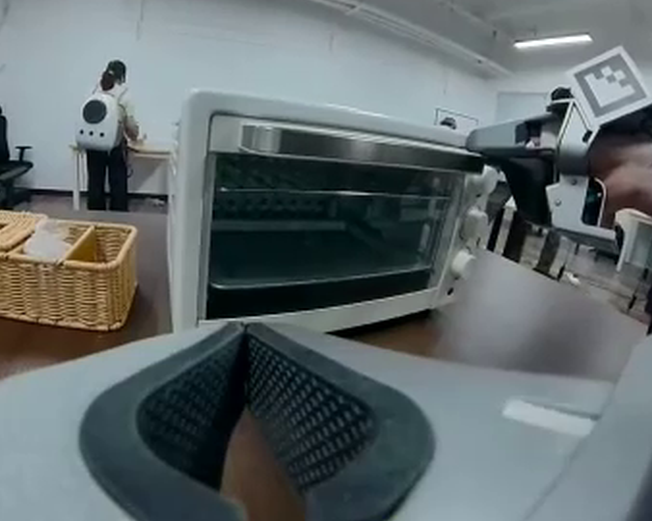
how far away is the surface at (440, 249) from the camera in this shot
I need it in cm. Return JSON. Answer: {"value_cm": 42.3}
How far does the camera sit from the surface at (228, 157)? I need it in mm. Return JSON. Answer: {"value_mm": 218}
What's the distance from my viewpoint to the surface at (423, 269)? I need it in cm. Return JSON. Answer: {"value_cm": 42.6}
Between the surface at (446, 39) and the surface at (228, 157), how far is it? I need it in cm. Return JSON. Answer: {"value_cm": 518.8}
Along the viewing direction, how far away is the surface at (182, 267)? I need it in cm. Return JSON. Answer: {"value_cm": 23.7}
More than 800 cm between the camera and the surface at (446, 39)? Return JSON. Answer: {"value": false}
